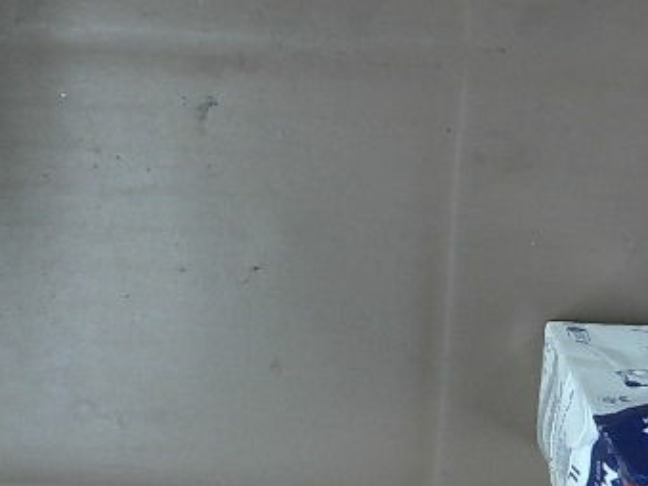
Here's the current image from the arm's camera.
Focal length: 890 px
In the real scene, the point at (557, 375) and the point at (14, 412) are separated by 27.9 cm, point to point.
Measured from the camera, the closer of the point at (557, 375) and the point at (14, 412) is the point at (557, 375).
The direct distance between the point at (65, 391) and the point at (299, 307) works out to 13.0 cm.
